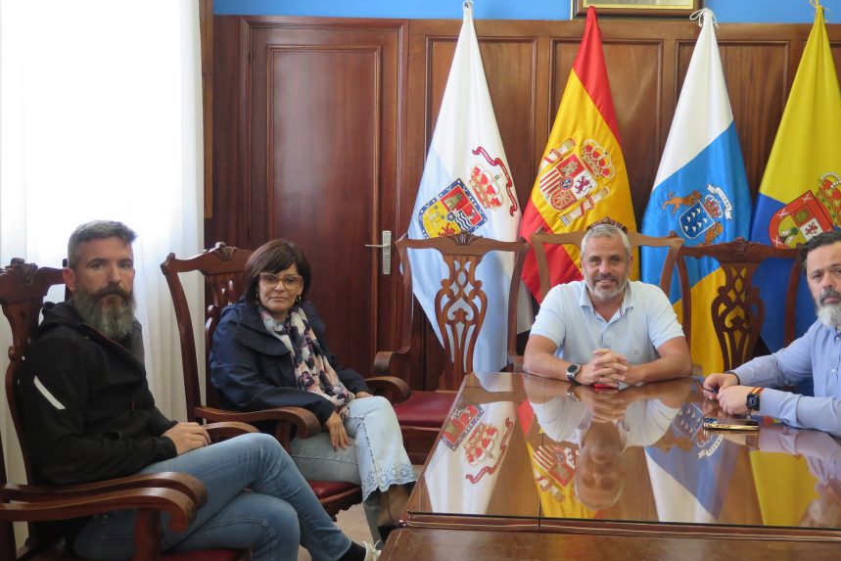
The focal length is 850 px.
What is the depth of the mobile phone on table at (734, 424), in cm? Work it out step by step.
Edge pixels: (702, 424), (759, 424)
True span: about 13.5 cm
Span in the image = 759 - 702 = 57 px
Distance = focal length * true span / span in the image = 850 * 13.5 / 57 = 201.3 cm
